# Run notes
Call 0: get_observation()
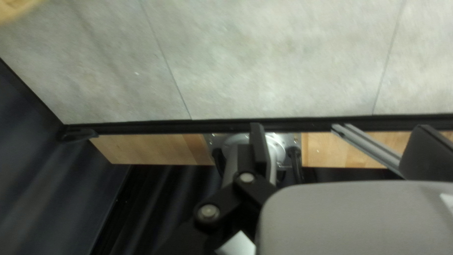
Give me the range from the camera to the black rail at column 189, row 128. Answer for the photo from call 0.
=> Roughly 47.4 cm.
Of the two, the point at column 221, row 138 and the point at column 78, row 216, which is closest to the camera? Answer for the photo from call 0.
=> The point at column 221, row 138 is closer.
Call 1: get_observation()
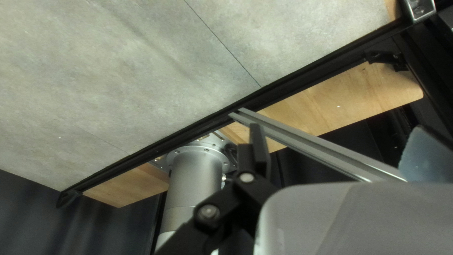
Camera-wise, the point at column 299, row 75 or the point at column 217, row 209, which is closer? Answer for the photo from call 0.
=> It looks like the point at column 217, row 209 is nearer.
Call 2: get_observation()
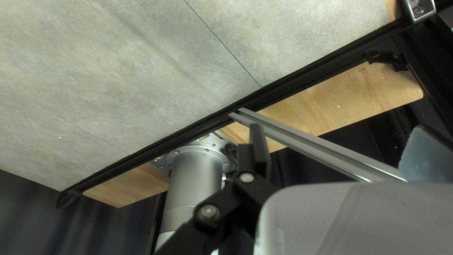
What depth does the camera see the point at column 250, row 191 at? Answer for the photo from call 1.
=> I'd say 10.0 cm.
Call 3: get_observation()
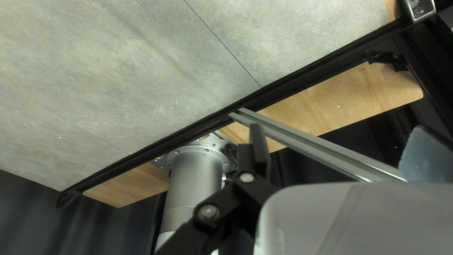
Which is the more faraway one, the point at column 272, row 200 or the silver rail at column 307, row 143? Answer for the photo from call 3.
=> The silver rail at column 307, row 143 is the farther one.
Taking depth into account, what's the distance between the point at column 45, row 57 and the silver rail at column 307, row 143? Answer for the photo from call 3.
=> The distance is about 34.5 cm.
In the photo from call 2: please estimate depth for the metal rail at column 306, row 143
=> About 26.6 cm.
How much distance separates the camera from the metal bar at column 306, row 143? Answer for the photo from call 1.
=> Close to 26.5 cm.
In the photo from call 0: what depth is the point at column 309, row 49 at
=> Roughly 33.8 cm from the viewpoint.
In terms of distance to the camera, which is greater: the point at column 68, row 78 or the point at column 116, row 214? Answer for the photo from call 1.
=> The point at column 116, row 214 is the farther one.
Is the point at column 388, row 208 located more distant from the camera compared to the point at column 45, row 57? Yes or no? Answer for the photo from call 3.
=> no
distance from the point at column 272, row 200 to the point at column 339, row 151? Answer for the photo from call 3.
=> About 18.2 cm apart.
